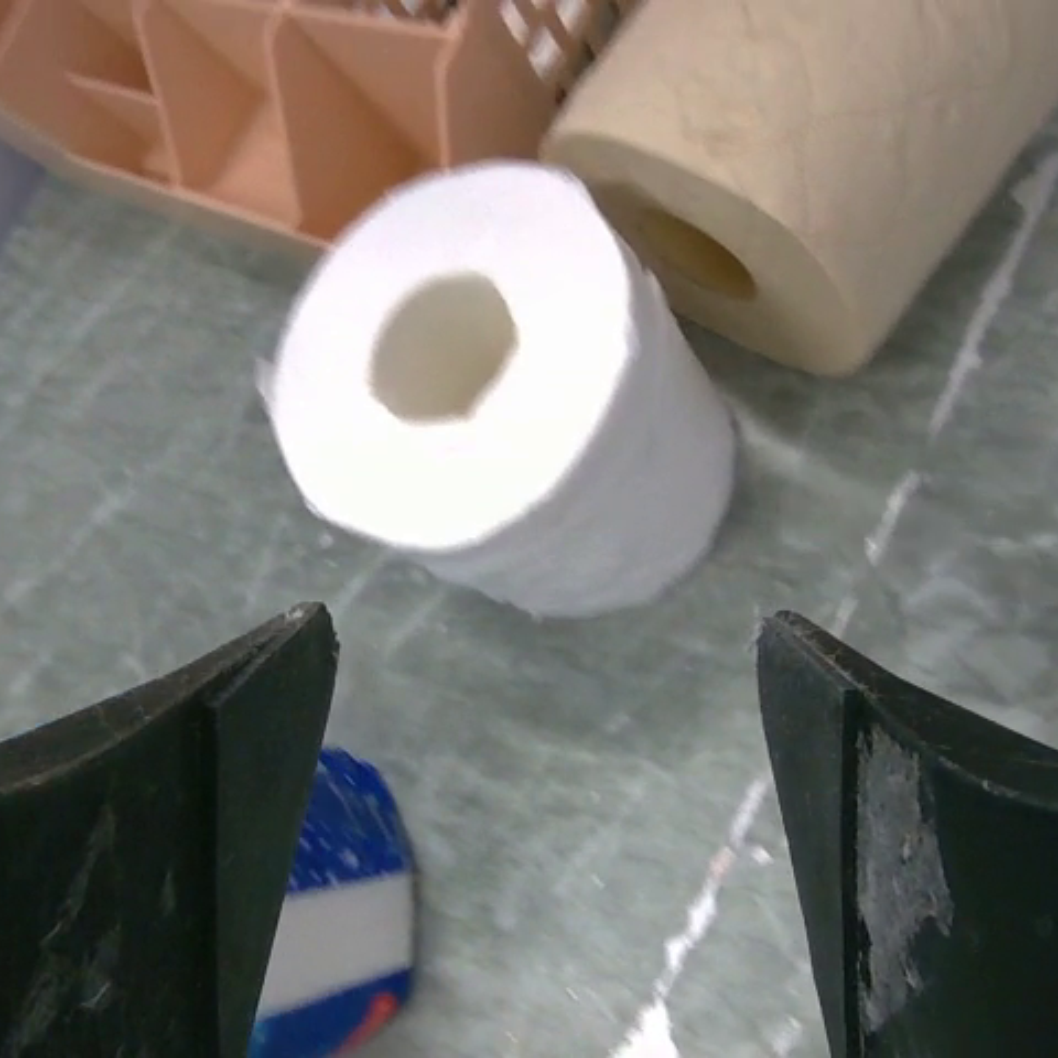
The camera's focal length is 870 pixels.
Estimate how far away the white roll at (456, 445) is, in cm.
21.4
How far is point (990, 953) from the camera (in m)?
0.071
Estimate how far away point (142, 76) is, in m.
0.413
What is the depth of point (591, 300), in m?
0.203
